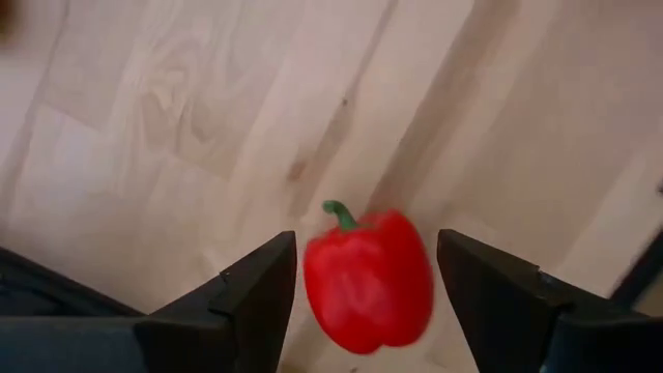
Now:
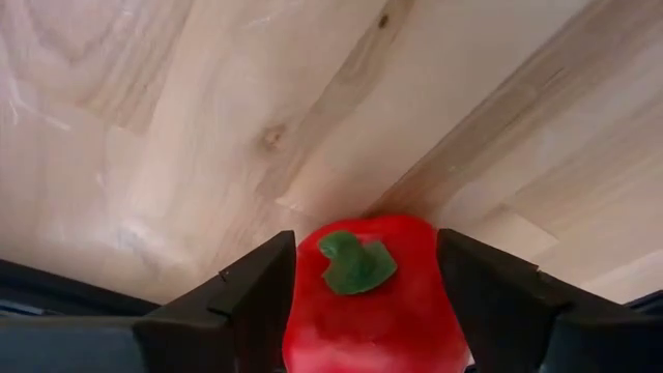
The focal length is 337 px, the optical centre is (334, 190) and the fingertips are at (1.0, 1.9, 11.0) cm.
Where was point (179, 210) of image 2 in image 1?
[240, 234]
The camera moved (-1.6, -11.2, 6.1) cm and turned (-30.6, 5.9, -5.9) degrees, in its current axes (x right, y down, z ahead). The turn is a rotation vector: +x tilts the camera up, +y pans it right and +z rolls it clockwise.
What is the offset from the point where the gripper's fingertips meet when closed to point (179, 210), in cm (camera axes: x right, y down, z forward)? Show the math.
In image 1: (240, 234)
Lens distortion: small
Corrected for the turn = (240, 234) rotated by (30.6, -5.9, 5.9) degrees = (196, 30)
Disparity in y = 30 - 210 = -180 px
Pixels from centre = 30 - 190 = -160 px
Depth = (focal length × move down - pixels from centre × move ahead) / disparity = (337 × (-11.2) - (-160) × 6.1) / (-180) = (-3774.4 - (-976)) / (-180) = -2798.4 / (-180) = 15.5 cm
Right of the camera = (x - centre x) × depth / focal length = (179 - 334) × 15.5 / 337 = -7.1 cm
Down from the camera = (y - centre y) × depth / focal length = (210 - 190) × 15.5 / 337 = 0.9 cm
Offset = (right, down, depth) - fingertips = (-7.1, 0.9, 15.5) - (1.0, 1.9, 11.0) = (-8.1, -1.0, 4.5) cm
Between the fingers? no
